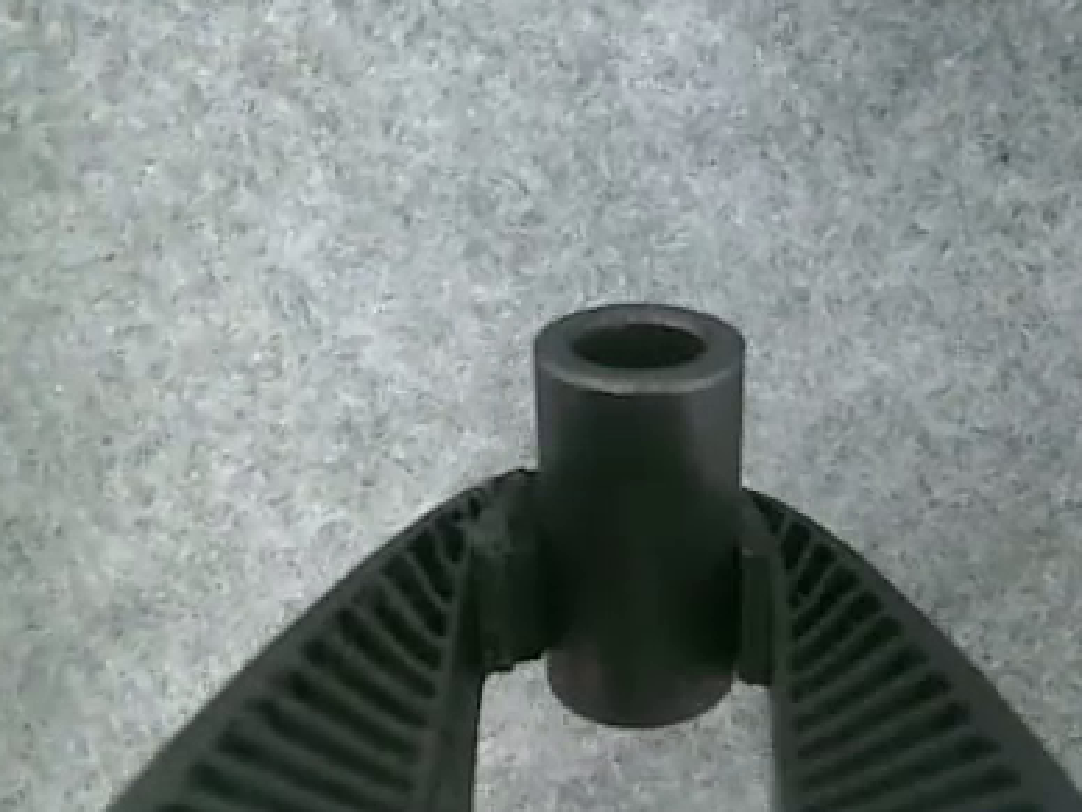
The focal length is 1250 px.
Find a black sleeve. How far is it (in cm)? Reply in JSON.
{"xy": [637, 400], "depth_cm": 11.4}
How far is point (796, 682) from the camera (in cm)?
10.3
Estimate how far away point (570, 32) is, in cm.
23.2
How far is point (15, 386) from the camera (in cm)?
24.6
